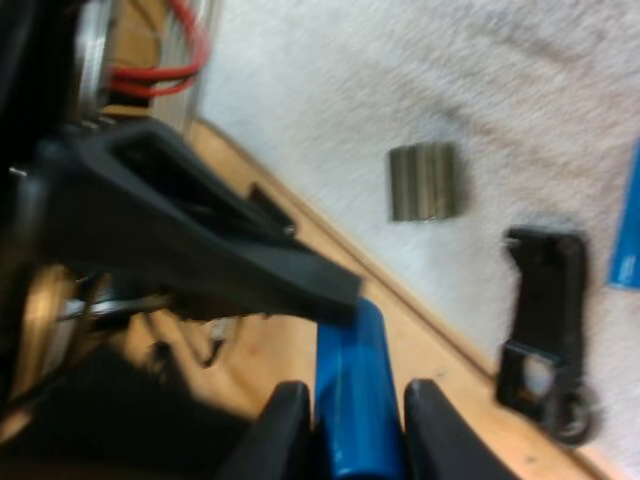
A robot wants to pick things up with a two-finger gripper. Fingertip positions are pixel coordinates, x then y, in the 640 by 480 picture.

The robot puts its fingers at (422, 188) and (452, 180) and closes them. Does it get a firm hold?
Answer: No

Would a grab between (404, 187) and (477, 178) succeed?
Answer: Yes

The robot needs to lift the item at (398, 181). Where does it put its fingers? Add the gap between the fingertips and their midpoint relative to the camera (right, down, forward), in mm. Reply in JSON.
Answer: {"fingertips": [[414, 138], [447, 241]], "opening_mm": 67, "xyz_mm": [60, -36, 357]}

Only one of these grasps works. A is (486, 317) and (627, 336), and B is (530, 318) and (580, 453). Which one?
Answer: A

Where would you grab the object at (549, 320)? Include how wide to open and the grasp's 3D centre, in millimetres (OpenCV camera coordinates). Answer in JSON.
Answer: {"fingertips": [[500, 321], [609, 344]], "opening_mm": 59, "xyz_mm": [110, 41, 302]}

